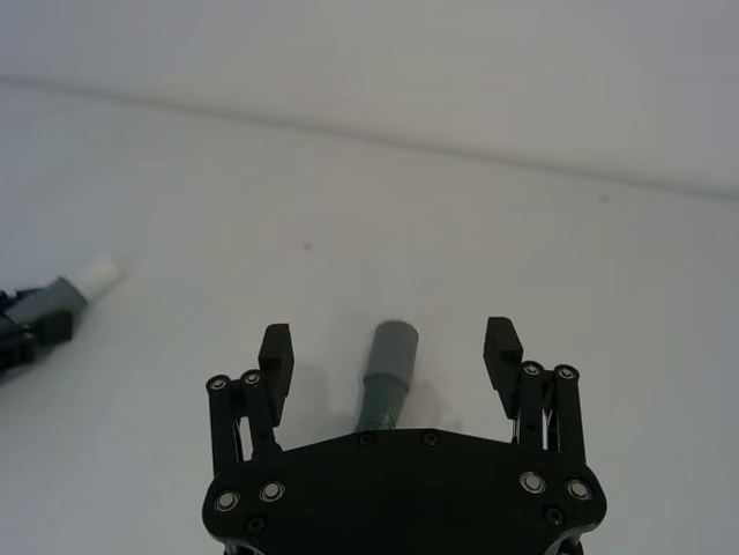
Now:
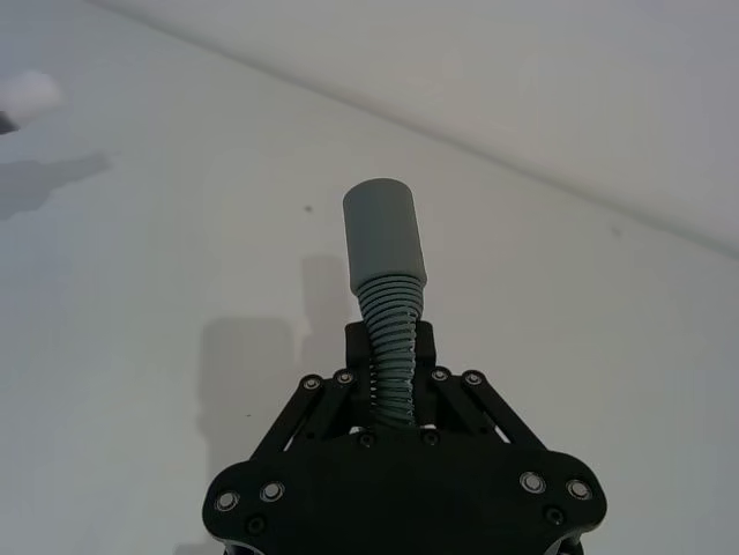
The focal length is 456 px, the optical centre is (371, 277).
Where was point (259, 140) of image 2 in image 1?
[273, 241]
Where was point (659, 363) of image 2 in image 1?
[657, 387]
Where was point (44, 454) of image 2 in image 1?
[115, 536]
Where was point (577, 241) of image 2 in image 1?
[563, 289]
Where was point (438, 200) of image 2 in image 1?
[434, 271]
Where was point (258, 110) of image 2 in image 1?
[269, 217]
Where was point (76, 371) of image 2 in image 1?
[137, 457]
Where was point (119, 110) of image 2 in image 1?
[153, 232]
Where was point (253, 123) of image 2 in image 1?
[267, 228]
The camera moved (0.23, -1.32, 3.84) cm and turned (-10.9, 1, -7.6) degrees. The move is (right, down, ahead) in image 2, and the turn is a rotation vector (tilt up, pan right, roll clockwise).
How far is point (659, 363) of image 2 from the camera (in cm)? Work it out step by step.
Same point in image 1: (657, 387)
Lens distortion: small
With the camera's turn undone = (657, 387) rotated by (10.9, -1, 7.6) degrees = (626, 332)
Parallax in x = 626 − 659 = -33 px
Pixels from centre = 626 − 371 = 255 px
Depth = (focal length × move right − pixels from centre × move ahead) ÷ parallax = (456 × 0.23 − 255 × 3.84) ÷ (-33) = (104.88 − 979.2) ÷ (-33) = -874.32 ÷ (-33) = 26.5 cm
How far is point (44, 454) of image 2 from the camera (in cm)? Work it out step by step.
Same point in image 1: (115, 536)
Lens distortion: small
With the camera's turn undone = (115, 536) rotated by (10.9, -1, 7.6) degrees = (100, 401)
Parallax in x = 100 − 44 = 56 px
Pixels from centre = 100 − 371 = -271 px
Depth = (focal length × move right − pixels from centre × move ahead) ÷ parallax = (456 × 0.23 − (-271) × 3.84) ÷ 56 = (104.88 − (-1040.64)) ÷ 56 = 1145.52 ÷ 56 = 20.5 cm
